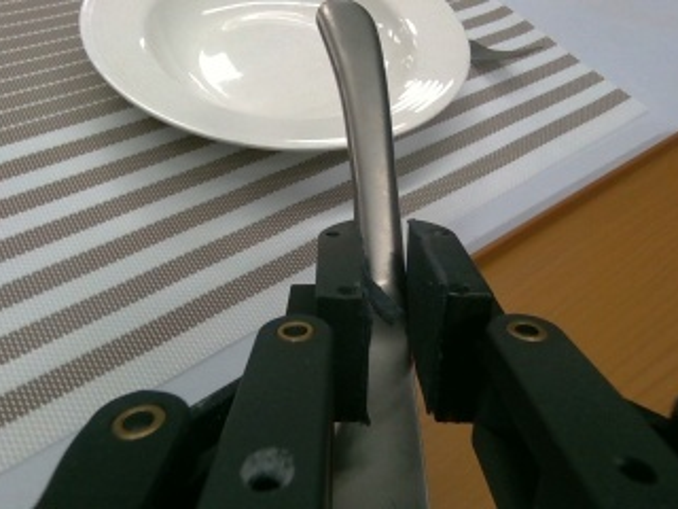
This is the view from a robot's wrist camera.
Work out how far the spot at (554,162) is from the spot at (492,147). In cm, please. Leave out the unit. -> 3.8
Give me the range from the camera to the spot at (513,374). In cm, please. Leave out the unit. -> 6.4
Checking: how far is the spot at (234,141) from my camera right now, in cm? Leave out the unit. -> 19.8
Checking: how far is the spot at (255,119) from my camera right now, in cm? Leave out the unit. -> 21.9
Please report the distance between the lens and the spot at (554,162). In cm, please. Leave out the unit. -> 27.4
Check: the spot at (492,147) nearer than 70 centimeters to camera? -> Yes.
